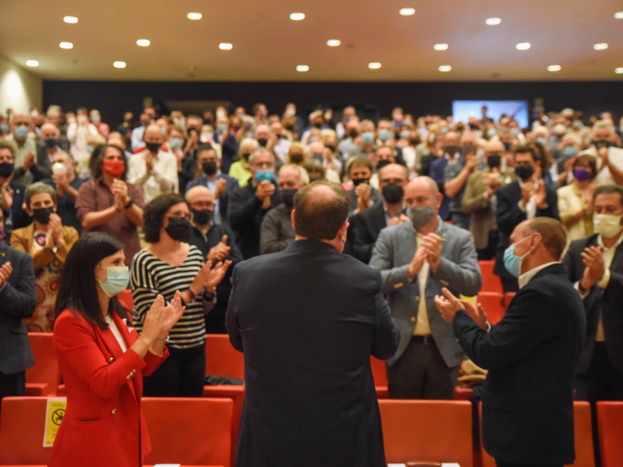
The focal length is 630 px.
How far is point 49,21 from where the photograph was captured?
369 inches

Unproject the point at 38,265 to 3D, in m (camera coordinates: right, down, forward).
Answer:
(-1.58, 0.18, 3.69)

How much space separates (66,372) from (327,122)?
329 inches

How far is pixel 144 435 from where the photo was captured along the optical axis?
2.16 m

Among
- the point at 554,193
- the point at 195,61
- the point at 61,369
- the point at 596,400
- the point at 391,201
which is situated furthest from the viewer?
the point at 195,61

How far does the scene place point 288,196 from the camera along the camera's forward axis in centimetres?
384

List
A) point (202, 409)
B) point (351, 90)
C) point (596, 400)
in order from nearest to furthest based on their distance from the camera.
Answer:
1. point (202, 409)
2. point (596, 400)
3. point (351, 90)

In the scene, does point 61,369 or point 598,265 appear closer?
point 61,369

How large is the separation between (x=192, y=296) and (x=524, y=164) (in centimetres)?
305

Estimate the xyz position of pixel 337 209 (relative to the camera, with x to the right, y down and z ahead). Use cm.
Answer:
(7, -7, 183)

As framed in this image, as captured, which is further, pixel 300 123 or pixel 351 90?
pixel 351 90

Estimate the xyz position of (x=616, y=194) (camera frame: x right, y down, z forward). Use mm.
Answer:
(1636, -207, 3349)

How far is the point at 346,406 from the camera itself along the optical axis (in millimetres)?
1762

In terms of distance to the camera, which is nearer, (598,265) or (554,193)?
(598,265)

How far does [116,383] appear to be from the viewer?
1968mm

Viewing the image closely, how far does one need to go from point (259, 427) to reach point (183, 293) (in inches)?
42.8

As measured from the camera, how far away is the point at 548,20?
948cm

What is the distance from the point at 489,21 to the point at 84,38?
6.57m

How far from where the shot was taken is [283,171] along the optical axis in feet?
13.4

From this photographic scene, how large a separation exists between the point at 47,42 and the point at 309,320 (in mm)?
10642

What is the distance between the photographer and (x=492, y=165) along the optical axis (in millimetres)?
5300

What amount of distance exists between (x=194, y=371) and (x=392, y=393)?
94 cm

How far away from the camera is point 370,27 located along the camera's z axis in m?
9.94
